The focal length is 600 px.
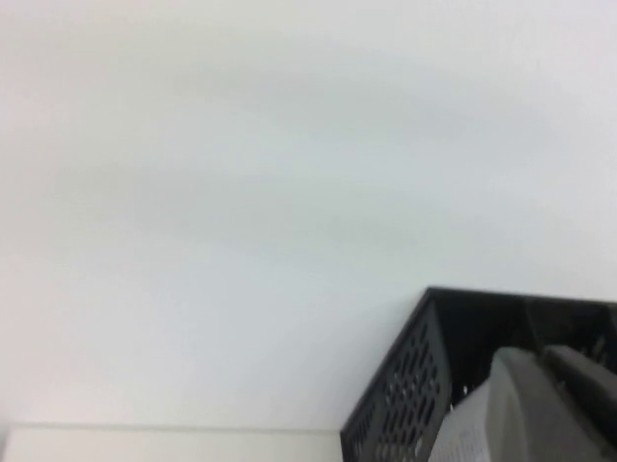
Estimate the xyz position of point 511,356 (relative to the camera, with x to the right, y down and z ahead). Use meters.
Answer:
(0.036, 0.022, 0.105)

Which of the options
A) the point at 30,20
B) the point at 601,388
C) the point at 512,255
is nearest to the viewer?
the point at 601,388

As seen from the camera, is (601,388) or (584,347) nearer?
(601,388)

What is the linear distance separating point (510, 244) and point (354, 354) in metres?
0.19

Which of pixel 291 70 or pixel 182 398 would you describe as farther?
pixel 182 398

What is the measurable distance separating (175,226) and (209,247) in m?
0.03

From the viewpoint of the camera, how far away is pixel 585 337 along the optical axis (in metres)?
0.53

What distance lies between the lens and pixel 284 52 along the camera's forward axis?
31.8cm

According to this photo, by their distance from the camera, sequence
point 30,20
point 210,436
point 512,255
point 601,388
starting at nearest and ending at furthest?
point 601,388 < point 30,20 < point 512,255 < point 210,436

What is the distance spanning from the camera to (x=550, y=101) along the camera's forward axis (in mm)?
354

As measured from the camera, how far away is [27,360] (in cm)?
52.7

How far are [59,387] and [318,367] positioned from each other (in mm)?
244

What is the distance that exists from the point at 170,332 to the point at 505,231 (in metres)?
0.28

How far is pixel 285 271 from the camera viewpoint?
45.8cm

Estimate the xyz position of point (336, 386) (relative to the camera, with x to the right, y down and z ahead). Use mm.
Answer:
(28, 158, 606)

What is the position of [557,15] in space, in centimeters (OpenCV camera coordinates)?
(12.8, -11.1, 31.2)

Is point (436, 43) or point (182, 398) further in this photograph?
point (182, 398)

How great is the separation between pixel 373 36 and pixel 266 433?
49.8 centimetres

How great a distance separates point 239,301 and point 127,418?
0.781 ft

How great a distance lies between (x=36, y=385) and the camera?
559mm

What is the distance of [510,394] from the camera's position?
98 millimetres

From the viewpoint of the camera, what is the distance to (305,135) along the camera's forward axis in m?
0.36

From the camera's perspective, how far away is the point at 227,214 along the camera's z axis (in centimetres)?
40.7
